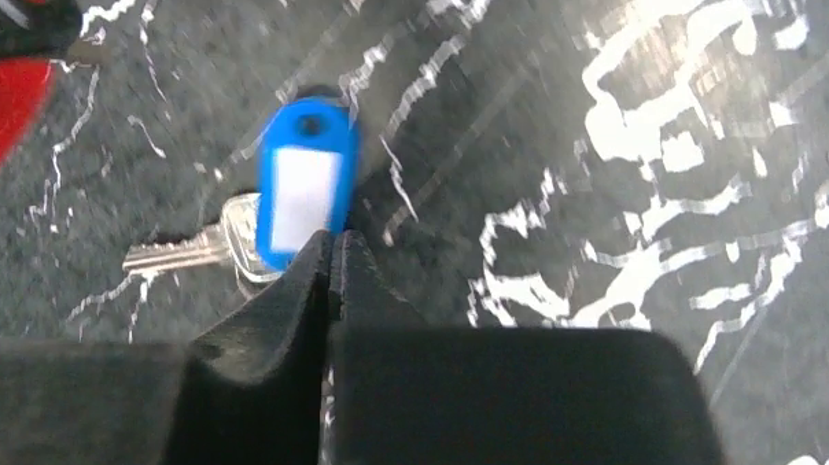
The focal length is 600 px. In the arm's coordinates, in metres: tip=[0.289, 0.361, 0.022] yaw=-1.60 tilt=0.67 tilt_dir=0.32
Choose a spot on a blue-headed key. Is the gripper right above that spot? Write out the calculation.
Blue-headed key: at (301, 183)
Going straight down, the gripper lands at: (339, 236)
Gap right in the image: about -0.007 m
Gap up in the image: about 0.016 m
Image right, in the arm's axes = (cos(yaw), sin(yaw)) = (cos(-1.60), sin(-1.60)) = (-0.029, -1.000)
Image up, in the arm's axes = (-sin(yaw), cos(yaw)) = (1.000, -0.029)
Move = gap right * image right + gap up * image up = -0.007 * (-0.029, -1.000) + 0.016 * (1.000, -0.029) = (0.016, 0.007) m
New position = tip + move = (0.289, 0.361) + (0.016, 0.007) = (0.305, 0.368) m
Length of the move = sqrt(0.016^2 + 0.007^2) = 0.017 m
Lined up (within 0.02 m)? 0.017 < 0.02, so yes
